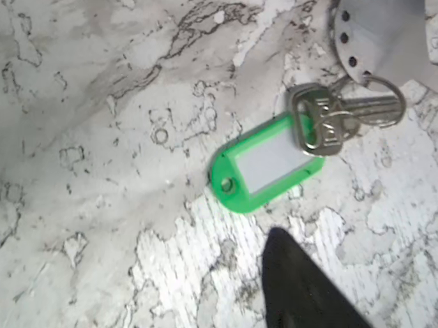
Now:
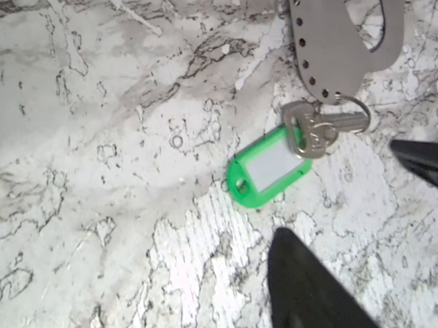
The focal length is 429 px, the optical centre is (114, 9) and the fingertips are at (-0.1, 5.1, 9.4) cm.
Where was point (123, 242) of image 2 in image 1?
[98, 261]
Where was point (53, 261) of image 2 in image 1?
[12, 289]
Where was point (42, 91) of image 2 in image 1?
out of view
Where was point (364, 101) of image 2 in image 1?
[396, 81]
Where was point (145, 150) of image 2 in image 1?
[120, 150]
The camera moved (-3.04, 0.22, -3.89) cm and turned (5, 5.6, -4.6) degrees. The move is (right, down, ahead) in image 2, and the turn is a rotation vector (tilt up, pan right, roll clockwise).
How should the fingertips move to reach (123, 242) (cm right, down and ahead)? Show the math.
Same point in image 1: (98, 261)
Lens distortion: small
With the camera's turn undone = (98, 261) rotated by (-5, -5.6, 4.6) degrees = (30, 313)
Parallax in x = 30 - 123 = -93 px
Pixels from centre = 30 - 114 = -84 px
Depth = (focal length * move right - pixels from centre * move ahead) / parallax = (429 * (-3.04) - (-84) * (-3.89)) / (-93) = (-1304.16 - 326.76) / (-93) = -1630.92 / (-93) = 17.5 cm
Right of the camera: about 0.3 cm
Down from the camera: about 8.9 cm
Offset = (right, down, depth) - fingertips = (0.3, 8.9, 17.5) - (-0.1, 5.1, 9.4) = (0.4, 3.8, 8.1) cm
Between the fingers? no
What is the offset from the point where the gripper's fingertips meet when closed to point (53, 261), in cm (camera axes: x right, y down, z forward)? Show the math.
Same point in image 1: (12, 289)
Lens distortion: small
With the camera's turn undone = (12, 289) rotated by (-5, -5.6, 4.6) degrees = (-68, 344)
Parallax in x = -68 - 53 = -121 px
Pixels from centre = -68 - 114 = -182 px
Depth = (focal length * move right - pixels from centre * move ahead) / parallax = (429 * (-3.04) - (-182) * (-3.89)) / (-121) = (-1304.16 - 707.98) / (-121) = -2012.14 / (-121) = 16.6 cm
Right of the camera: about -2.4 cm
Down from the camera: about 9.2 cm
Offset = (right, down, depth) - fingertips = (-2.4, 9.2, 16.6) - (-0.1, 5.1, 9.4) = (-2.3, 4.1, 7.2) cm
Between the fingers? no
